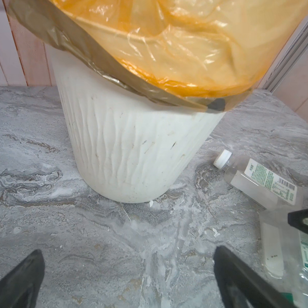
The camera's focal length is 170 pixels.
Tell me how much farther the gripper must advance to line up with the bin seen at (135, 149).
11.7 centimetres

